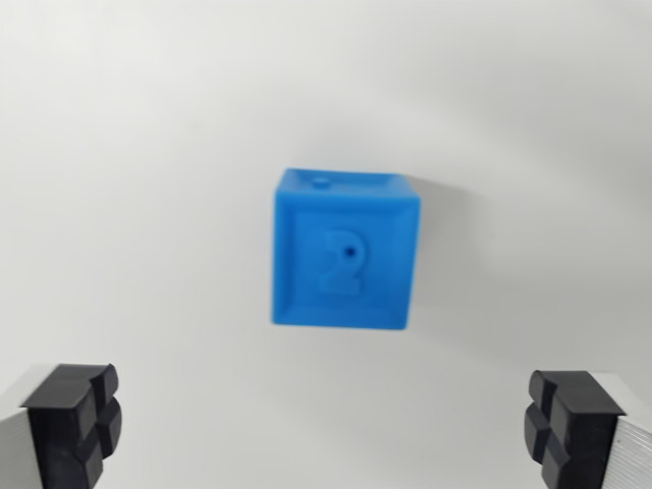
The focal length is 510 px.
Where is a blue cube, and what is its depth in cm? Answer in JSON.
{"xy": [344, 226], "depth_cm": 19.4}
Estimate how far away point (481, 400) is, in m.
0.27
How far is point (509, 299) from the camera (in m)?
0.26
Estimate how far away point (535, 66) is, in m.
0.23
